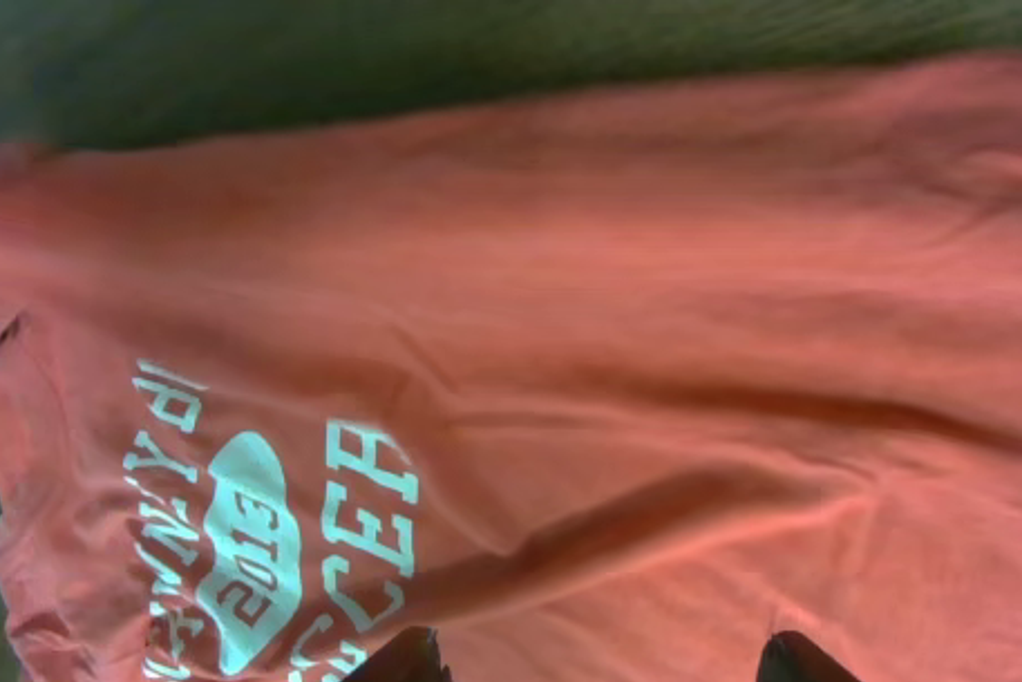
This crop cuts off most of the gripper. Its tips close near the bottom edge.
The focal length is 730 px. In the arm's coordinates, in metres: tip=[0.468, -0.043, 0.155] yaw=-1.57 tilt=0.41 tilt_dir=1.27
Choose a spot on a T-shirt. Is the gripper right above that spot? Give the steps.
T-shirt: at (618, 379)
Where the gripper would land: (789, 368)
Gap right in the picture: about -0.060 m
Gap up in the picture: about -0.010 m
Picture right, in the arm's axes = (cos(yaw), sin(yaw)) = (cos(-1.57), sin(-1.57)) = (0.001, -1.000)
Picture up, in the arm's axes = (-sin(yaw), cos(yaw)) = (1.000, 0.001)
Move = gap right * picture right + gap up * picture up = -0.060 * (0.001, -1.000) + (-0.010) * (1.000, 0.001) = (-0.010, 0.060) m
Target = tip + move = (0.468, -0.043) + (-0.010, 0.060) = (0.458, 0.017) m
Distance to move = sqrt((-0.010)^2 + 0.060^2) = 0.061 m
Lined up (within 0.02 m)? 0.061 >= 0.02, so no
